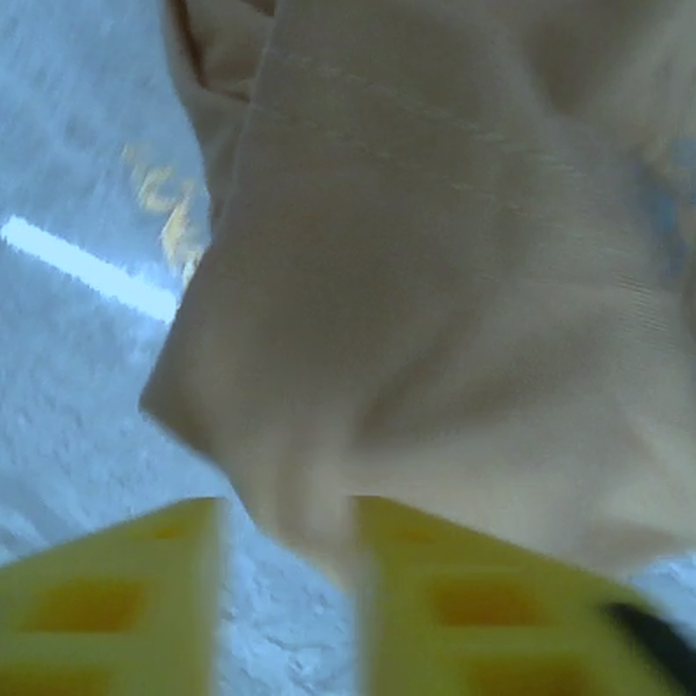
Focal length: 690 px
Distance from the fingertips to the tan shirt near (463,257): 7.4 centimetres.
